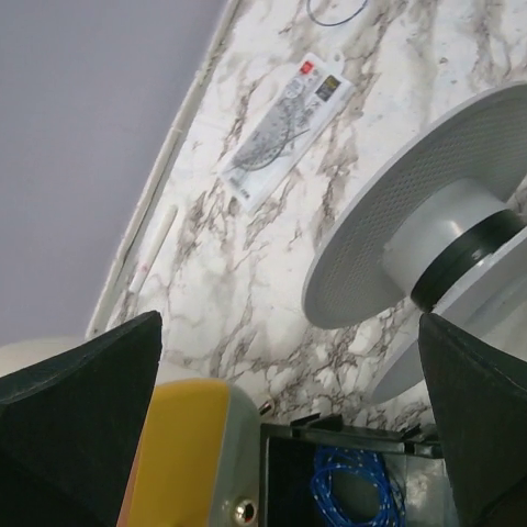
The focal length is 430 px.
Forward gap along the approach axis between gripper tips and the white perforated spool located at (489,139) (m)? 0.12
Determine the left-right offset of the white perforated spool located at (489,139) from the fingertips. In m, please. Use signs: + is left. -0.11
